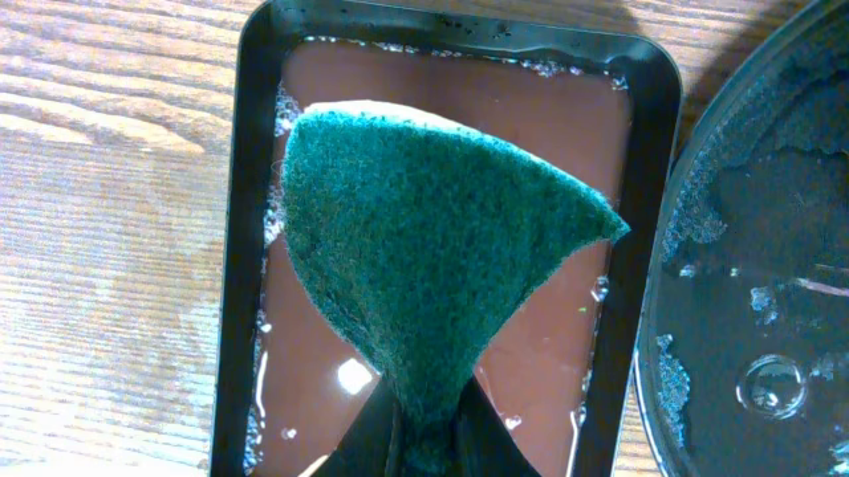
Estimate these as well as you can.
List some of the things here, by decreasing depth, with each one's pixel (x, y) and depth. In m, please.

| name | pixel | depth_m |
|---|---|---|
| black round pan | [743, 349] | 0.227 |
| black rectangular tray | [277, 27] | 0.191 |

